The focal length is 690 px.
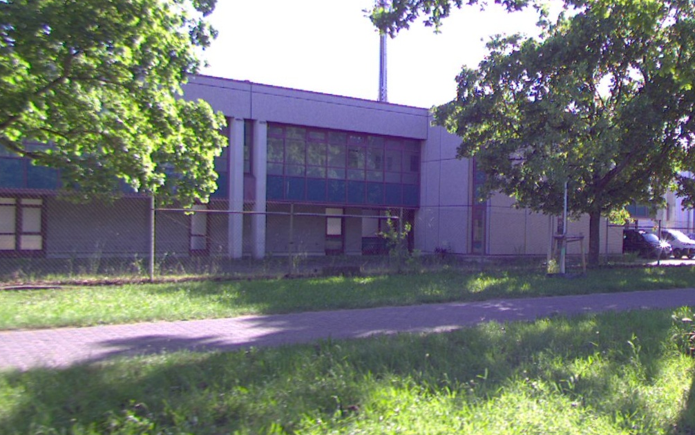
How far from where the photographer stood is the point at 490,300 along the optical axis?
11706 mm

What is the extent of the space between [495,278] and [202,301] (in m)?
7.15

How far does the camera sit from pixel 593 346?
7230 millimetres

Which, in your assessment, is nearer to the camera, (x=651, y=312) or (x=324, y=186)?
(x=651, y=312)

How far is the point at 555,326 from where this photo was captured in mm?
8383

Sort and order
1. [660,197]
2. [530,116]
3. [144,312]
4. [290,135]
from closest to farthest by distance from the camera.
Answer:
1. [144,312]
2. [530,116]
3. [660,197]
4. [290,135]

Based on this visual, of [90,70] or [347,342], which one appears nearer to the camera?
[347,342]

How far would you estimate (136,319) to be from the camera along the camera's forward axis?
918 centimetres

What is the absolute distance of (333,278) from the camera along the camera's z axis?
14.9 m

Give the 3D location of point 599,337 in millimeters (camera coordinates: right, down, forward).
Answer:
(3007, 1371, 7817)

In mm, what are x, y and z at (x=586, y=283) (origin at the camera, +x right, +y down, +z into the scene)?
(5186, 1369, 14285)

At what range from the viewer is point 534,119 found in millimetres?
22471

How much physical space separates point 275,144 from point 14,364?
30993 millimetres

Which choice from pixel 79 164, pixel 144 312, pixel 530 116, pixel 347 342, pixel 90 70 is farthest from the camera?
pixel 530 116

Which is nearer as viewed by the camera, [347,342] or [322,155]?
[347,342]

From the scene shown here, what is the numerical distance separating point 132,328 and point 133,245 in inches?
1018

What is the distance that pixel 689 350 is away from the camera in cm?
700

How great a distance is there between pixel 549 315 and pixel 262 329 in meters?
3.95

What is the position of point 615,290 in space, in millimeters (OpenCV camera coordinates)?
(5691, 1485, 13861)

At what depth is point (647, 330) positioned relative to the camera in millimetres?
8217

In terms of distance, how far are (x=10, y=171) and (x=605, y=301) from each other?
24.8 meters

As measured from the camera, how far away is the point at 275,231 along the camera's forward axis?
3664 centimetres

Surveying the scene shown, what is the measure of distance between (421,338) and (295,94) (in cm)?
2755
